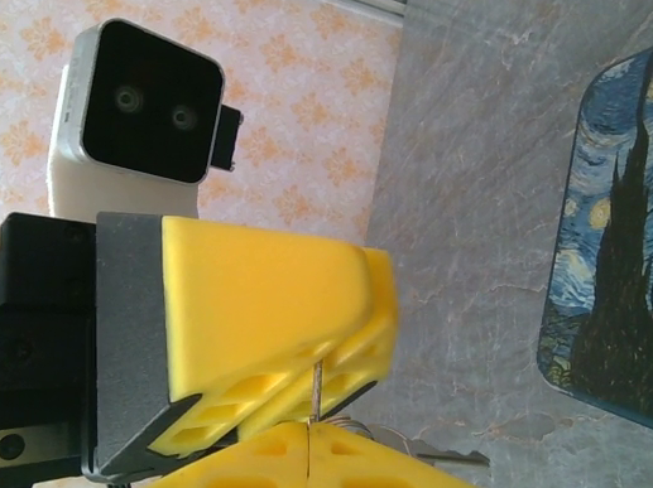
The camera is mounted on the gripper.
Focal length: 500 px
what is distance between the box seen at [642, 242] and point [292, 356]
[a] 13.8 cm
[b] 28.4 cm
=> a
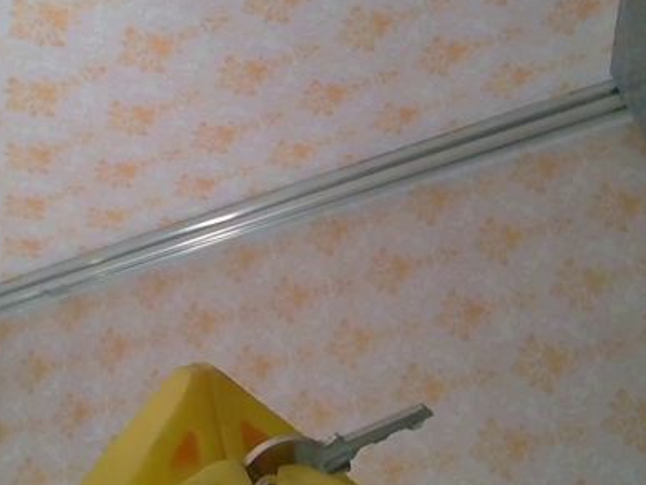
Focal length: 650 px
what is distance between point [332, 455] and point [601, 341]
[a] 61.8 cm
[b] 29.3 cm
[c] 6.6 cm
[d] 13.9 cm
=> a
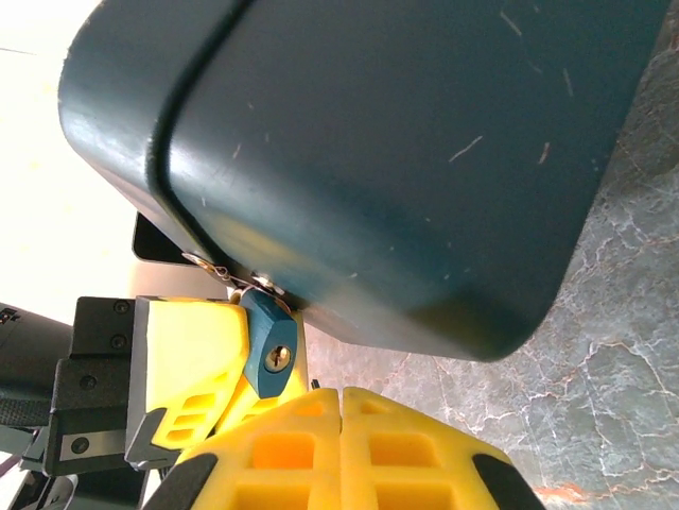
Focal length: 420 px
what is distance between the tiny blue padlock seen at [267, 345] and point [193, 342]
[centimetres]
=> 2.2 cm
